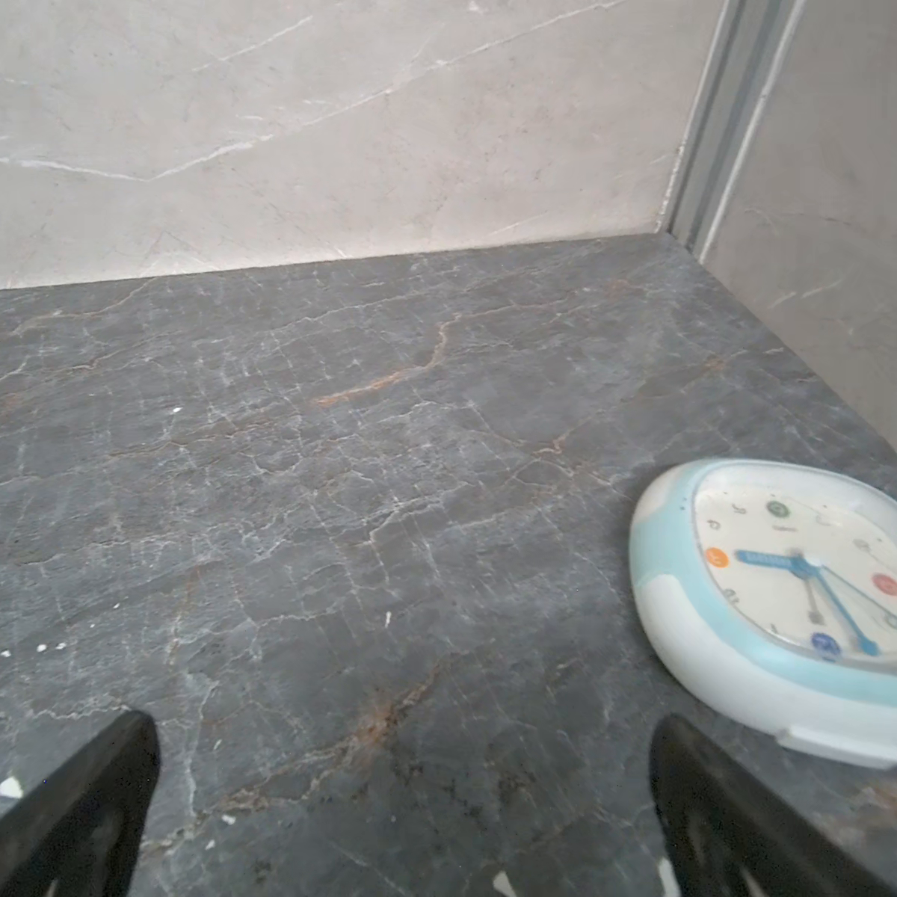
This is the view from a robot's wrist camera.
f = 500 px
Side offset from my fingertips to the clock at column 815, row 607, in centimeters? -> right: 13.5 centimeters
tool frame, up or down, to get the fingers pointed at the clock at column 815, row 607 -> down
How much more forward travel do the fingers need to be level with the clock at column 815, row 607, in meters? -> 0.061 meters
